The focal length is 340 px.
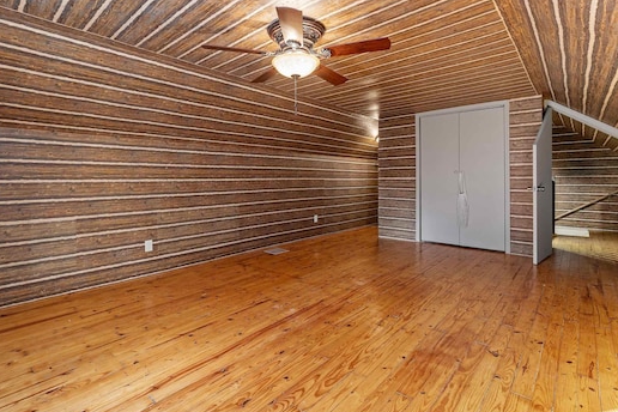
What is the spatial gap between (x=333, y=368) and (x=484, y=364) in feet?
2.82

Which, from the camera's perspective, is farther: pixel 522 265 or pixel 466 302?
pixel 522 265

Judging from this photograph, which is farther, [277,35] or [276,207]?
[276,207]

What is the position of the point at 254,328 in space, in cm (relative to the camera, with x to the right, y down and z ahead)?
(-40, 88, 250)

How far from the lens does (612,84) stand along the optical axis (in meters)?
2.74

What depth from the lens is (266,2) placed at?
1993 mm

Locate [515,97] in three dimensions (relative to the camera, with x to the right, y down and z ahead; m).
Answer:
(2.66, -1.42, 4.49)

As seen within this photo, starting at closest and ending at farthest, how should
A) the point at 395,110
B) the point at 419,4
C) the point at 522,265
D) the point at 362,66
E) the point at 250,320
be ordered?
1. the point at 419,4
2. the point at 250,320
3. the point at 362,66
4. the point at 522,265
5. the point at 395,110

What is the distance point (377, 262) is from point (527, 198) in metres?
2.19

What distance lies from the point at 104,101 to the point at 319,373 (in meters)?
2.74

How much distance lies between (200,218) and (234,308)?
1.79m

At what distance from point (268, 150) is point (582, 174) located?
6362 millimetres

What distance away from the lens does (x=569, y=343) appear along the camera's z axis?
2306mm

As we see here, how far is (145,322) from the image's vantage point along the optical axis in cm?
258

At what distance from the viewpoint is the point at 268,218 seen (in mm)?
5325

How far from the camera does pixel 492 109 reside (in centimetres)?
476

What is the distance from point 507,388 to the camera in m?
1.83

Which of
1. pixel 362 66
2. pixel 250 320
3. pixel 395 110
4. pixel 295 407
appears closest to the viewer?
pixel 295 407

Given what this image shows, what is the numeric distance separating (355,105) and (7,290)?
4315 millimetres

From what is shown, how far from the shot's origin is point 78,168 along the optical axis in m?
3.20

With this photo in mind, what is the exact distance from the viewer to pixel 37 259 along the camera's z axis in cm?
300

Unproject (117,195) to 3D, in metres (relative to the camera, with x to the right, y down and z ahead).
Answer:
(-2.03, -0.11, 3.52)

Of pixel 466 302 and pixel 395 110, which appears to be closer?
pixel 466 302
